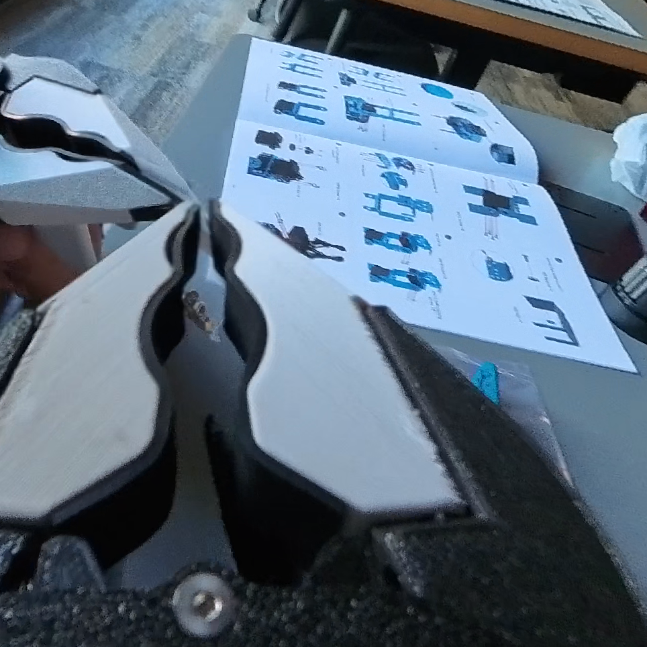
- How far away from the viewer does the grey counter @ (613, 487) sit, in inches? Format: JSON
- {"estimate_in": 13.2}
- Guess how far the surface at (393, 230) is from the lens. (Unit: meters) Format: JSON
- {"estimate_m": 0.429}
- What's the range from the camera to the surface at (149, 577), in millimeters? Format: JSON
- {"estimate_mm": 222}
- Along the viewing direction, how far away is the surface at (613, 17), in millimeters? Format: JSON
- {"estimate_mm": 1111}
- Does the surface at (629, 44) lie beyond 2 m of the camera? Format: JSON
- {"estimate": false}
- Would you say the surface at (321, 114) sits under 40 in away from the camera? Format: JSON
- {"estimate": true}
